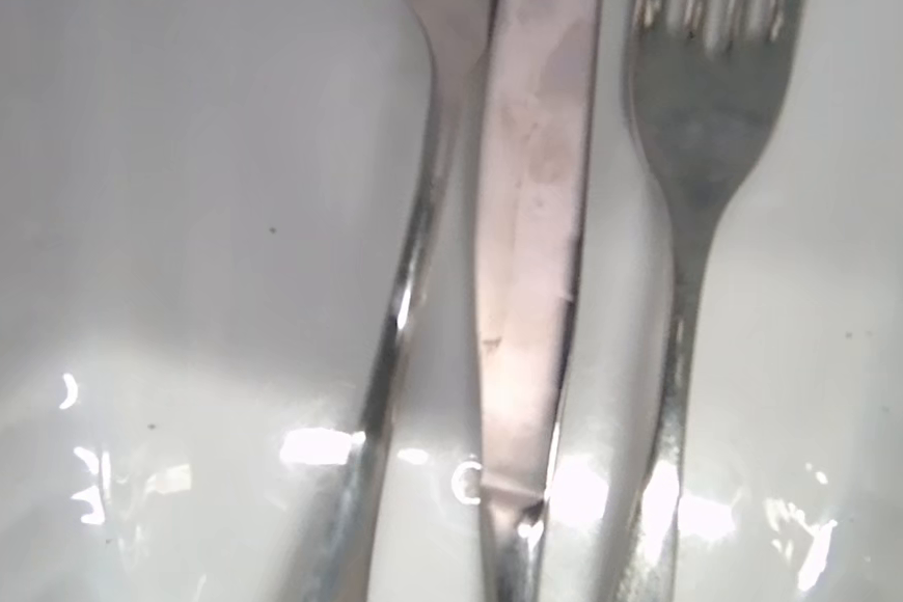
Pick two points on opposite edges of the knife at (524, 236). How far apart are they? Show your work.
Real span ≈ 1.5 cm
Opposite edges: (474, 232), (580, 241)
Span in pixels = √((580 − 474)² + (241 − 232)²) = 106 px
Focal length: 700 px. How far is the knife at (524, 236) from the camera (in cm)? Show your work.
Depth = focal length × real span ÷ span in pixels = 700 × 1.5 ÷ 106 = 9.9 cm
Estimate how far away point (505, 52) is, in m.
0.090
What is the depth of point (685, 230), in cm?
11.0
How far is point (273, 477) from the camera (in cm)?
12.2
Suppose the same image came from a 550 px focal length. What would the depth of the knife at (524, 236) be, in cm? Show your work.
Depth = focal length × real span ÷ span in pixels = 550 × 1.5 ÷ 106 = 7.8 cm
